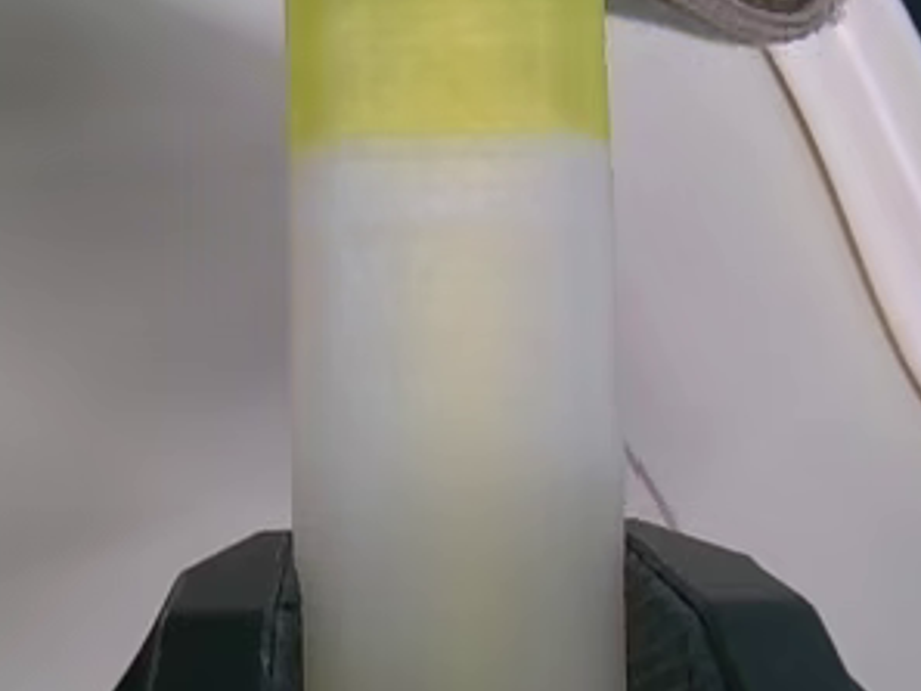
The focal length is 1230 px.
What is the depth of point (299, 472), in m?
0.088
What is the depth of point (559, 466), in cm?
8.5
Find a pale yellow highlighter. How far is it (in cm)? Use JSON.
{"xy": [454, 339], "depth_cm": 8.6}
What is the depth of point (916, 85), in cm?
29.5
